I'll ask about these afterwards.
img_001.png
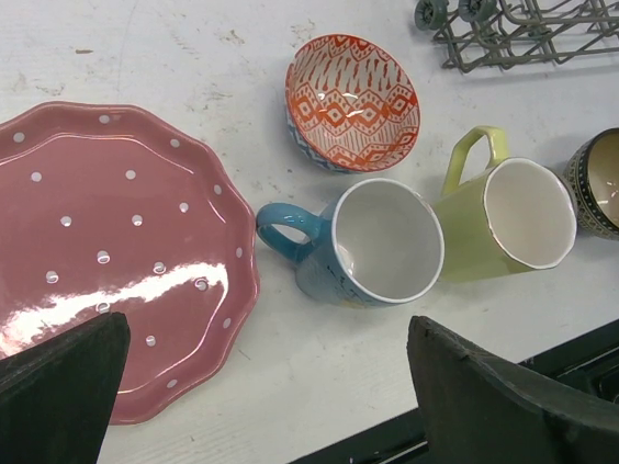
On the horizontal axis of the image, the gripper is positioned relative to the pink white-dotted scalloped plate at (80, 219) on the right.
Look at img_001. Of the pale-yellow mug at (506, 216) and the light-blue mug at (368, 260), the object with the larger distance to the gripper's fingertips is the pale-yellow mug.
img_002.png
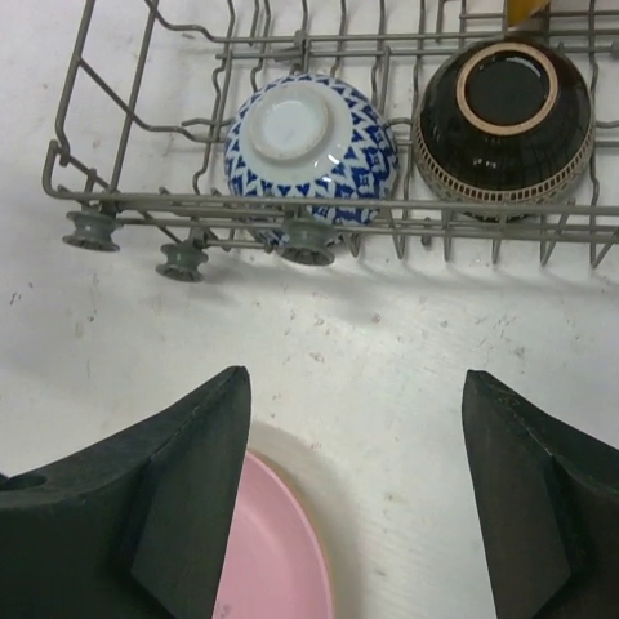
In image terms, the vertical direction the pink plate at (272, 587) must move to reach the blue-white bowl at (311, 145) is up.
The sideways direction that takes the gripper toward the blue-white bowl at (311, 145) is left.
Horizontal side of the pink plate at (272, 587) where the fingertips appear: right
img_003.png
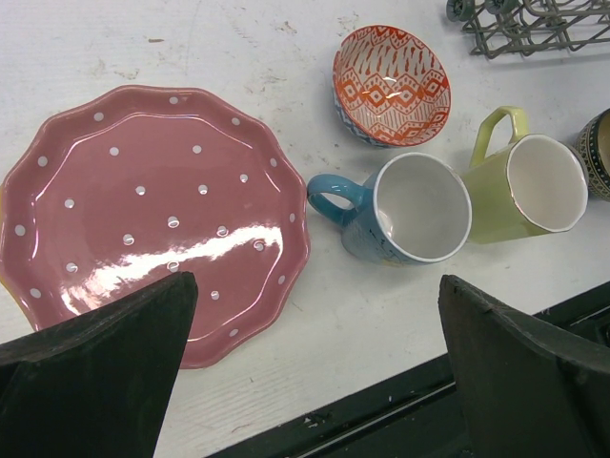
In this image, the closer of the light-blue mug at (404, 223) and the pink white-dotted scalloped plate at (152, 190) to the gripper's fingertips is the pink white-dotted scalloped plate.
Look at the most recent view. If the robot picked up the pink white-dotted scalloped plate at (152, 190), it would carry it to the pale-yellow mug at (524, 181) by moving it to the right in the frame.
